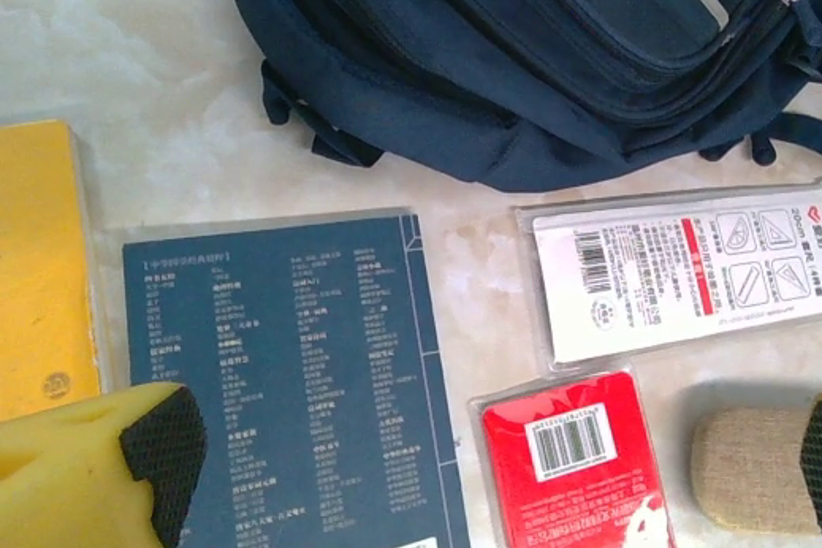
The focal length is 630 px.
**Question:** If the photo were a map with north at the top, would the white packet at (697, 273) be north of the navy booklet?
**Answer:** Yes

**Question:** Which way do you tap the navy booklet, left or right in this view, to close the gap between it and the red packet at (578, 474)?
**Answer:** Right

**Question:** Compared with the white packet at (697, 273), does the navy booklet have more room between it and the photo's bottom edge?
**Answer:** No

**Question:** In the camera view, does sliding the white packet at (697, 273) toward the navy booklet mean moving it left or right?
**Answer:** Left

